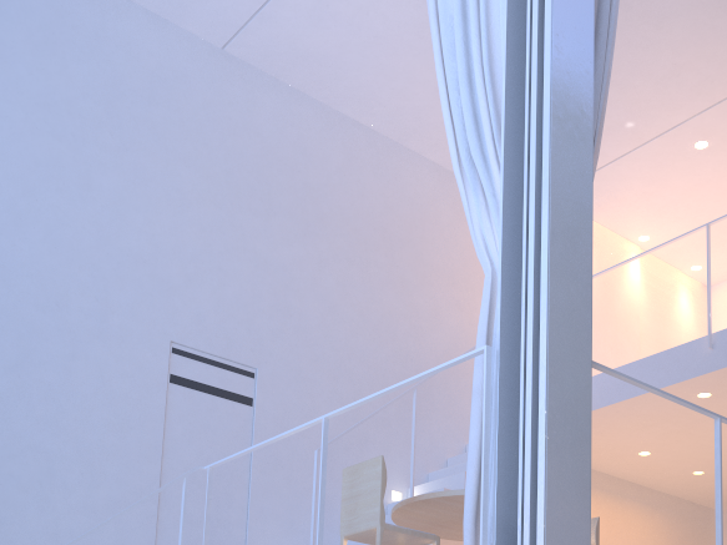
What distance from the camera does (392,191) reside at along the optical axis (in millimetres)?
4960

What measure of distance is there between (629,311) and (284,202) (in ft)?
6.62

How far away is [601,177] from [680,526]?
2.02 meters

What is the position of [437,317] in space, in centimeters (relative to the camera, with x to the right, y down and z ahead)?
(34, 21, 488)

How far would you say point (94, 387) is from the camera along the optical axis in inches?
146

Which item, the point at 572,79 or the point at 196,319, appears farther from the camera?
the point at 196,319

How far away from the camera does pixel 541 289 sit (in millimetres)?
2389

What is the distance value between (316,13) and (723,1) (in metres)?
1.51

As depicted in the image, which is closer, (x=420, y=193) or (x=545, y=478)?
(x=545, y=478)

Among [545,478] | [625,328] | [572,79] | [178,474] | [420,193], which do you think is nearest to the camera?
[545,478]

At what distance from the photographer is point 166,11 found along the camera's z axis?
445 cm

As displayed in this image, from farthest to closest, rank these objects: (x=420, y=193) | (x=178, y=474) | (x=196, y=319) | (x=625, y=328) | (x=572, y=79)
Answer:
(x=625, y=328) > (x=420, y=193) > (x=196, y=319) > (x=178, y=474) > (x=572, y=79)

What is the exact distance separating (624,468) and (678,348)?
1206mm

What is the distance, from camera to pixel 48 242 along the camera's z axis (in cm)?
381

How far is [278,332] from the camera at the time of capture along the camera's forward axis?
4289 millimetres

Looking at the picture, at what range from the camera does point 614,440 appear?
500cm

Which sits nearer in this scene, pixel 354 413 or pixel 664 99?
pixel 354 413

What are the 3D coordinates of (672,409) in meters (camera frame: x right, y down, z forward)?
(1.38, 0.59, 4.59)

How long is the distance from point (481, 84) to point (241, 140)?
1.71 meters

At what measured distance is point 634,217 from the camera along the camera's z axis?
552 centimetres

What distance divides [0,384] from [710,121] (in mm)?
3161

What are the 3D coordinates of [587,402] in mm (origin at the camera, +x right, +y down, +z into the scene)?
(507, 282, 2341)

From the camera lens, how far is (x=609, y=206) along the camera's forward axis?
544 cm
